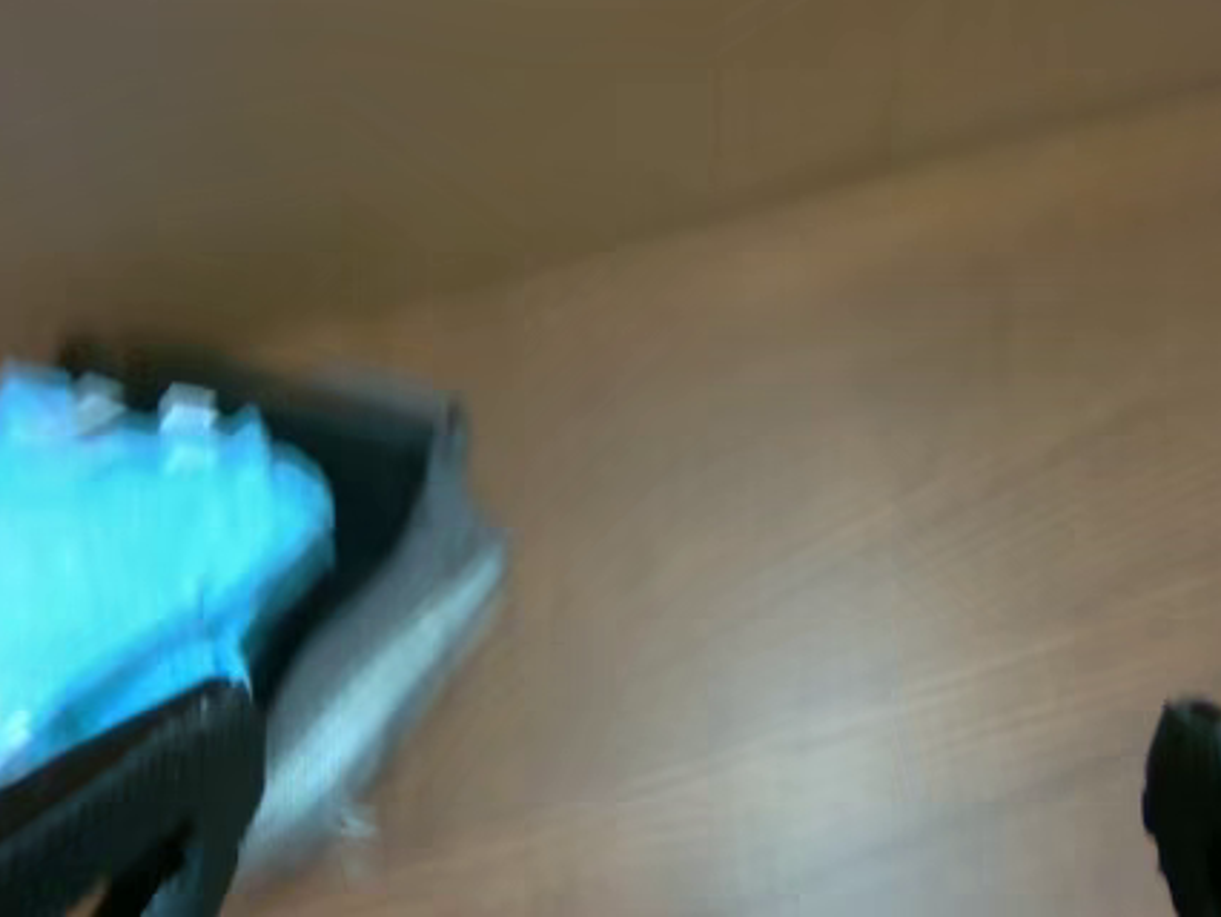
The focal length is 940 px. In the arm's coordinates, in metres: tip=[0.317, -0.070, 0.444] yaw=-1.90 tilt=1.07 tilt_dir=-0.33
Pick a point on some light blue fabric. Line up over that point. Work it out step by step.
Light blue fabric: pixel (98, 534)
Going straight down, the gripper lands: below the picture
Offset right in the picture ≈ -0.271 m
Offset up in the picture ≈ 0.158 m
Picture right, in the arm's axes = (cos(yaw), sin(yaw)) = (cos(-1.90), sin(-1.90)) = (-0.323, -0.946)
Picture up, in the arm's axes = (-sin(yaw), cos(yaw)) = (0.946, -0.323)
Move = offset right × picture right + offset up × picture up = -0.271 × (-0.323, -0.946) + 0.158 × (0.946, -0.323) = (0.237, 0.205) m
Goal = tip + move = (0.317, -0.070) + (0.237, 0.205) = (0.554, 0.135) m
Length of the move = √(0.237² + 0.205²) = 0.313 m
Lined up before the move (within 0.02 m)? 0.313 ≥ 0.02, so no
